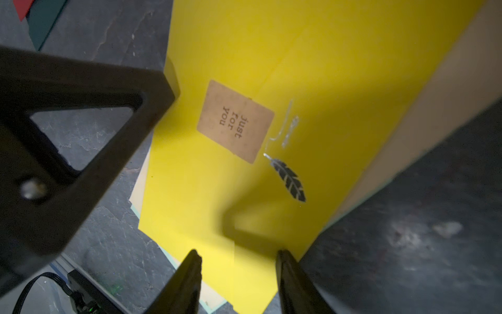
Move the jaws to point at the cream envelope seen at column 440, row 103: how far each way, in inches? A rough figure will do.
Right 3 inches and up 3 inches.
I need to know whether the tan sticker seen at column 235, row 120 is less than 1 inch from the hand's fingertips.
No.
